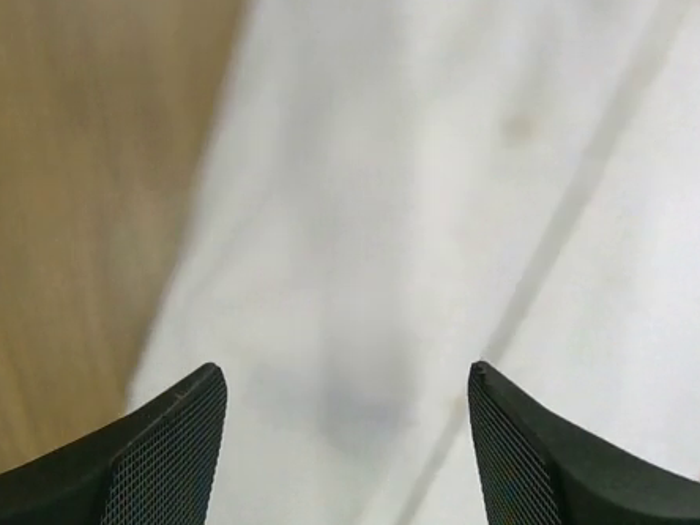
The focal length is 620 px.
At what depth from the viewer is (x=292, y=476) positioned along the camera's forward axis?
261 mm

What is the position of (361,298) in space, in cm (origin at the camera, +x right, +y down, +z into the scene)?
(0.5, 1.4, 23.5)

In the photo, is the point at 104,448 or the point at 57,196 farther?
the point at 57,196

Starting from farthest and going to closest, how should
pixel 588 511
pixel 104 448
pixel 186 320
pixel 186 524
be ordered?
pixel 186 320 → pixel 186 524 → pixel 104 448 → pixel 588 511

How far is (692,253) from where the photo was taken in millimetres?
235

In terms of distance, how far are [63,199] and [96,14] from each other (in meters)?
0.062

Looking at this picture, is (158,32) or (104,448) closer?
(104,448)

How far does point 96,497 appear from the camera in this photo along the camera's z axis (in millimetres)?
79

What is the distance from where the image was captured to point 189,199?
0.716ft

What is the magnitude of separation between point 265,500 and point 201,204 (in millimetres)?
133

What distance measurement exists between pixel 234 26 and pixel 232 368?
12.3cm

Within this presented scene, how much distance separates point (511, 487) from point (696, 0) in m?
0.178

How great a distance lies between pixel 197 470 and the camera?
0.123 meters

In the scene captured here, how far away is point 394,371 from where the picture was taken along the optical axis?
246 millimetres

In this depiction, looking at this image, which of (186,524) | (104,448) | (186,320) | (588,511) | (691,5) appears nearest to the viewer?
(588,511)

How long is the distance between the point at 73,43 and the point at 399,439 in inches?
7.42

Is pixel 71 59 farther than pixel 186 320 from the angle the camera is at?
No

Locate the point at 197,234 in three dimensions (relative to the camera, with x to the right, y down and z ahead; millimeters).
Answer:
(-54, -10, 223)

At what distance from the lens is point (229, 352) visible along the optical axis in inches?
9.42

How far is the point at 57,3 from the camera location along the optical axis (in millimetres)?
196

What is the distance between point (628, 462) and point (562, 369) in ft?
0.566

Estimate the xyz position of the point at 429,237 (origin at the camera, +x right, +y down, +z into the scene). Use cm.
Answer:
(2.9, -0.9, 22.7)

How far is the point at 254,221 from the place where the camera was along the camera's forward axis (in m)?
0.222
